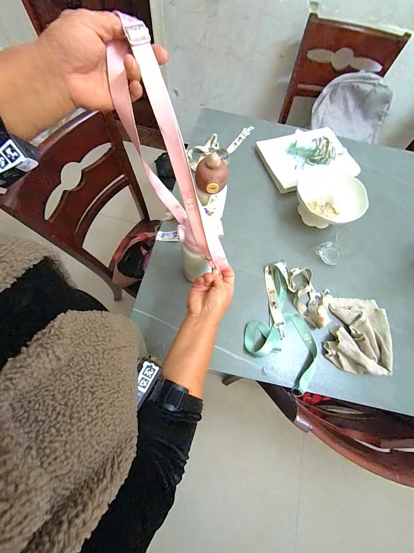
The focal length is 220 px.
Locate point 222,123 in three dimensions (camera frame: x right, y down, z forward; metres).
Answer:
(0.057, -0.559, 0.802)

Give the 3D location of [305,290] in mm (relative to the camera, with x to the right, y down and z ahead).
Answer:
(252, 37, 559)

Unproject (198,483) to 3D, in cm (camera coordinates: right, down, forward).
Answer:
(-4.3, 103.9, 110.4)

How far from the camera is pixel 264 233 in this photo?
65.7cm

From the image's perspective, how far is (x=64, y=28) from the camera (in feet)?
0.751

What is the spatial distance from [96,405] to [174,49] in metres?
1.667

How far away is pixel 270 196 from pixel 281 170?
0.095 meters

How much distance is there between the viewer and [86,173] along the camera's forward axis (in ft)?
2.349

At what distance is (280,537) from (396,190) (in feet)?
5.068

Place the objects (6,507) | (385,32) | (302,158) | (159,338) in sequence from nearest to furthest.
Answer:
1. (6,507)
2. (159,338)
3. (302,158)
4. (385,32)

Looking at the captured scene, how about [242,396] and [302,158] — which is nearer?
[302,158]

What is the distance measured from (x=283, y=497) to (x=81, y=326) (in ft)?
4.671

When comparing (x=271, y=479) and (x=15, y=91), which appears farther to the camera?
(x=271, y=479)

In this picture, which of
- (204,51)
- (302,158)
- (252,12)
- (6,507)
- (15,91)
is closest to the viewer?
(6,507)

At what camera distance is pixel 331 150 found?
684 mm

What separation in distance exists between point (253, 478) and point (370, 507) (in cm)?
55.8

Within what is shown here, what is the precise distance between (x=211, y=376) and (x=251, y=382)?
0.222 meters

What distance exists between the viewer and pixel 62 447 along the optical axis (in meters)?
0.157

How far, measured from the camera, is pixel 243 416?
115.1cm

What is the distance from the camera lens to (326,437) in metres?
0.390

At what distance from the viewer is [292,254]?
2.071ft

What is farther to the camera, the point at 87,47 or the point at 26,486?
the point at 87,47

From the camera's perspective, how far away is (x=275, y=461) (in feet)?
3.539
